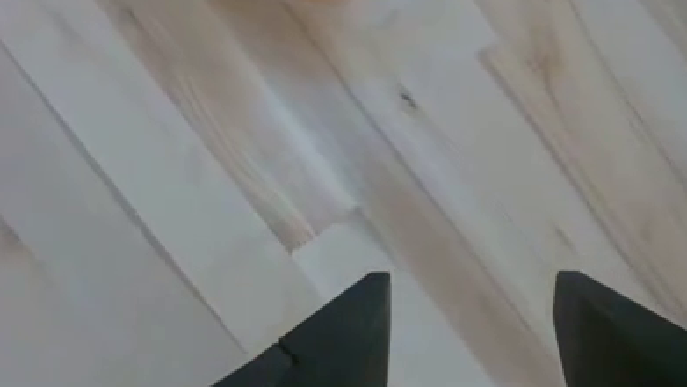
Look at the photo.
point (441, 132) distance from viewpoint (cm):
32
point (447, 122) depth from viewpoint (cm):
32
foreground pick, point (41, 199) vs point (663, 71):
point (41, 199)
